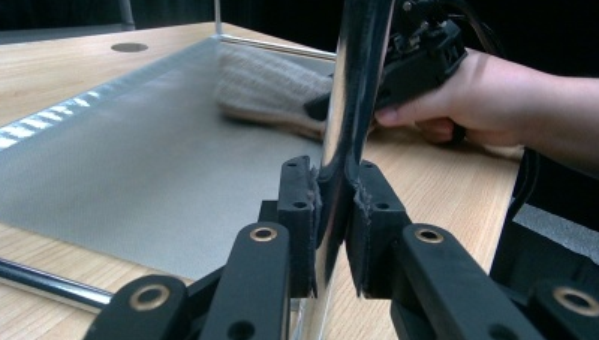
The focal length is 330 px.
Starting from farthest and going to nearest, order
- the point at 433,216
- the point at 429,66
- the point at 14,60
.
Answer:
the point at 14,60 > the point at 429,66 > the point at 433,216

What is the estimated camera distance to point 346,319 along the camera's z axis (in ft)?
0.522

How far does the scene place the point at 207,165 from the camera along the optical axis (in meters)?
0.252

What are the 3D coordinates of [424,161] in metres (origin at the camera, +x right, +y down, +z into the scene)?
(0.113, -0.008, 0.295)

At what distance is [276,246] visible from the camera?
6.8 centimetres

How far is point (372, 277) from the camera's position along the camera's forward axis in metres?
0.080

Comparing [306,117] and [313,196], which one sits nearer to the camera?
[313,196]

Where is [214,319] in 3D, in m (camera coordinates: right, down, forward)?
(-0.013, 0.023, 0.050)

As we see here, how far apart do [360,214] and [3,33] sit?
6.248 feet

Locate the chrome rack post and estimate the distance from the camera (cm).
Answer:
[357,99], 7.6 cm

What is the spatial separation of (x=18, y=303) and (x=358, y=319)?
15.9cm

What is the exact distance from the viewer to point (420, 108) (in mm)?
281

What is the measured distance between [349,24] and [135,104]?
31.1cm

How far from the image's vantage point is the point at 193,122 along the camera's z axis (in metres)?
0.307

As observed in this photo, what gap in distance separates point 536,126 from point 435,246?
28.2 cm

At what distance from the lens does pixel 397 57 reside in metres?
0.265

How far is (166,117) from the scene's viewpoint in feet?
1.011

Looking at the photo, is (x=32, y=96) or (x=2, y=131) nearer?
(x=2, y=131)
